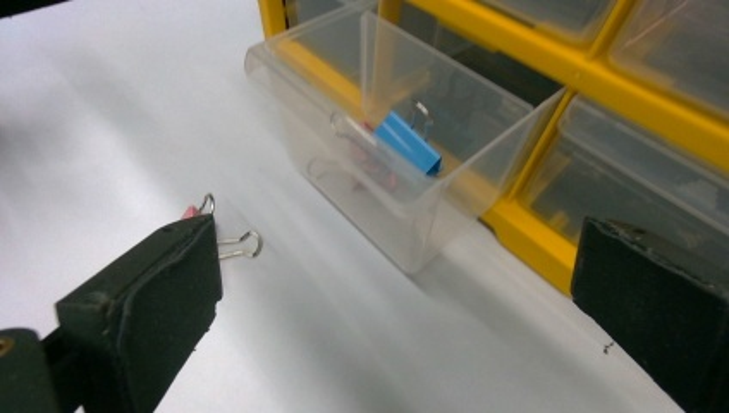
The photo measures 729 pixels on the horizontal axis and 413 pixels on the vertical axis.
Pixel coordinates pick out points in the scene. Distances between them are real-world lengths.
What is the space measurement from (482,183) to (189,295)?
0.439ft

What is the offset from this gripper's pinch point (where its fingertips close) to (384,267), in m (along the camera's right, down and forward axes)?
(0.003, 0.031, 0.113)

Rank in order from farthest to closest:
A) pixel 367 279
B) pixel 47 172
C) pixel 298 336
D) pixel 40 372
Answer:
pixel 47 172 > pixel 367 279 > pixel 298 336 > pixel 40 372

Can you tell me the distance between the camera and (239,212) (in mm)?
247

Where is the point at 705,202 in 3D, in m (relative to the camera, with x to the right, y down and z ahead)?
(0.127, -0.001, 0.138)

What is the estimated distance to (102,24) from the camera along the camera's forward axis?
0.379 m

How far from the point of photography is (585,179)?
18.1 cm

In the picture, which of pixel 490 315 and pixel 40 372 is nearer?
pixel 40 372

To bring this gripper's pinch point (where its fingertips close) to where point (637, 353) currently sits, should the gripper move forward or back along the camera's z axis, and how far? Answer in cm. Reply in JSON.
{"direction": "back", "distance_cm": 3.8}

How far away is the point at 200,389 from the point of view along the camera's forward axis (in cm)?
18.3

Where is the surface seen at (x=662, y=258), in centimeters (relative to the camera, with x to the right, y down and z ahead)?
(5.6, 1.0, 7.0)

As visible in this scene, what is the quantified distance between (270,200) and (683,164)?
216mm

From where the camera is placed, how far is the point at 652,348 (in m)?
0.071

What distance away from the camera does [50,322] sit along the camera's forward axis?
0.200 m

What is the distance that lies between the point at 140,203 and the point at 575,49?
0.263 meters

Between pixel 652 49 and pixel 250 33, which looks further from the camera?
pixel 250 33

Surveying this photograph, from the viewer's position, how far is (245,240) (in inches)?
9.21

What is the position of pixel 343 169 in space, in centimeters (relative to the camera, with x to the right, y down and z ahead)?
(-1.0, -1.8, 18.8)

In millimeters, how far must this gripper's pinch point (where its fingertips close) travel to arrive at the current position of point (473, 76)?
103

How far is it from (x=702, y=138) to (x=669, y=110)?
0.56 inches

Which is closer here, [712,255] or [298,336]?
[712,255]

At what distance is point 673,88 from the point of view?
0.135m

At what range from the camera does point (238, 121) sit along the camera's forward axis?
300mm

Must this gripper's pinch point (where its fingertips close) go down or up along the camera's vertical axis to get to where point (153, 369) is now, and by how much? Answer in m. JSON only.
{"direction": "down", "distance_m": 0.022}

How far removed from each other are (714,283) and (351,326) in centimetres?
16.5

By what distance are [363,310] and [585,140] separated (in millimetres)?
138

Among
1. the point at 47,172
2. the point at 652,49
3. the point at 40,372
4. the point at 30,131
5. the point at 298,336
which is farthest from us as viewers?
the point at 30,131
